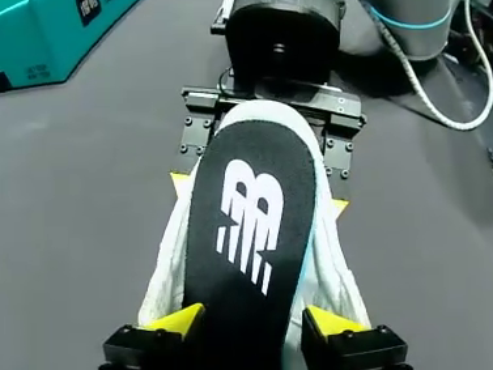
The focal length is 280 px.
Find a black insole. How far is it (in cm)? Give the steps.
Location: (253, 204)
Edges: (186, 270), (297, 284)
Size in pixels = sqrt((297 - 186)^2 + (284 - 270)^2) = 112 px
True size ≈ 5.0 cm
Depth = focal length * true size / size in pixels = 280 * 5.0 / 112 = 12.5 cm
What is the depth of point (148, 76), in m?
0.291
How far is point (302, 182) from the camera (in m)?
0.119
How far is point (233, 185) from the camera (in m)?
0.122
